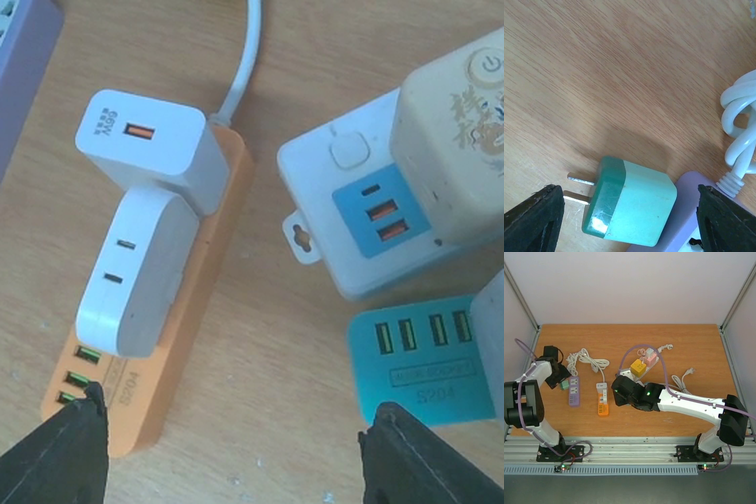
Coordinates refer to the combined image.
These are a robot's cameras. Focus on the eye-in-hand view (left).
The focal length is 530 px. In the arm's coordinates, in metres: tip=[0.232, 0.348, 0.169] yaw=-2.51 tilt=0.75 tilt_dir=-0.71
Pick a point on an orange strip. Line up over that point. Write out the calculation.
Orange strip: at (159, 382)
Where the gripper would land: (308, 406)
Error right in the picture ~ -0.063 m
Error up in the picture ~ 0.010 m
Picture right, in the arm's axes = (cos(yaw), sin(yaw)) = (cos(-2.51), sin(-2.51)) = (-0.807, -0.590)
Picture up, in the arm's axes = (-sin(yaw), cos(yaw)) = (0.590, -0.807)
Move = error right * picture right + error up * picture up = -0.063 * (-0.807, -0.590) + 0.010 * (0.590, -0.807) = (0.057, 0.029) m
New position = tip + move = (0.232, 0.348) + (0.057, 0.029) = (0.289, 0.377) m
Distance to move = sqrt(0.057**2 + 0.029**2) = 0.064 m
Already lined up (within 0.02 m)? 0.064 >= 0.02, so no
